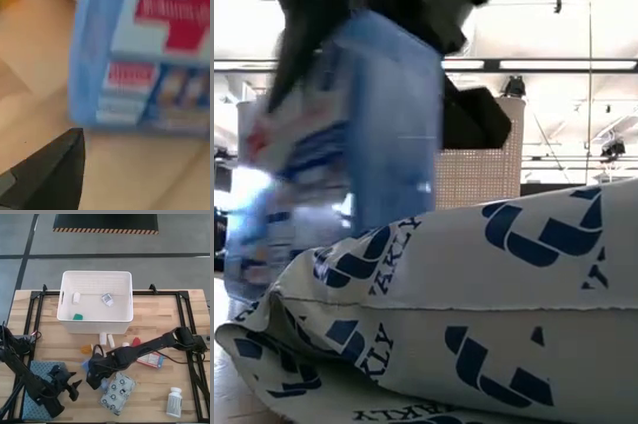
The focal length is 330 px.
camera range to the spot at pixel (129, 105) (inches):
6.6
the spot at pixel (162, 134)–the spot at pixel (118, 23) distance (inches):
3.9
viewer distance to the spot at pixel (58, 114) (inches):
7.9
